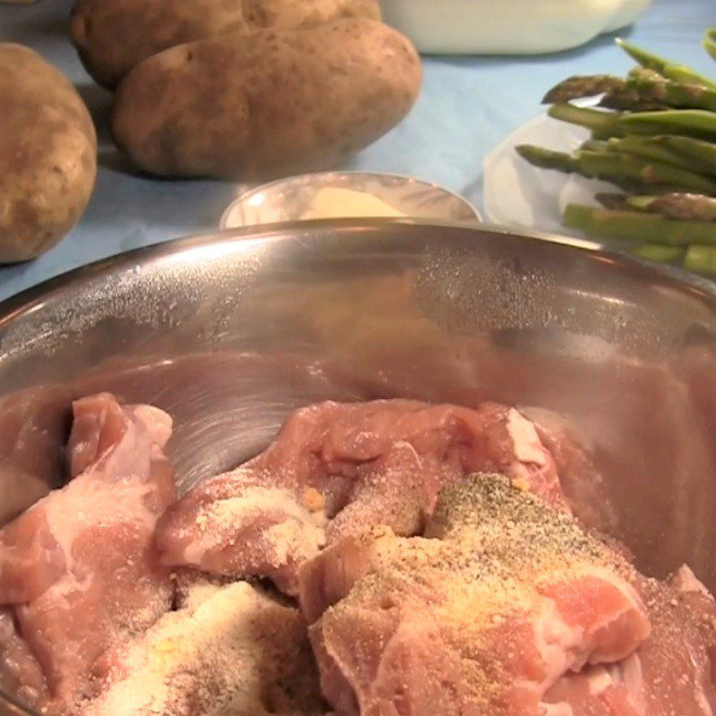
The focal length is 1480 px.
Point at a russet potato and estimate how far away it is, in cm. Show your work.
Position in the image: (265, 99)
Edges: (112, 129), (421, 72)
Size in the image = √((421 - 112)² + (129 - 72)²) = 314 px
Real size ≈ 12.2 cm
Distance = focal length × real size / size in the image = 1480 × 12.2 / 314 = 57.5 cm
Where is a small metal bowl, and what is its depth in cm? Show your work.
Position in the image: (366, 183)
Edges: (226, 209), (466, 200)
Size in the image = √((466 - 226)² + (209 - 200)²) = 240 px
Real size ≈ 8.9 cm
Distance = focal length × real size / size in the image = 1480 × 8.9 / 240 = 54.9 cm
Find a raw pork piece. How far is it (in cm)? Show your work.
Position in the image: (347, 482)
Edges: (157, 540), (533, 429)
Size in the image = √((533 - 157)² + (540 - 429)²) = 392 px
Real size ≈ 11.8 cm
Distance = focal length × real size / size in the image = 1480 × 11.8 / 392 = 44.6 cm
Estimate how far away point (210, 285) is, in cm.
45.4
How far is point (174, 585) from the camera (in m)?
0.423
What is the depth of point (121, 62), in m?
0.617
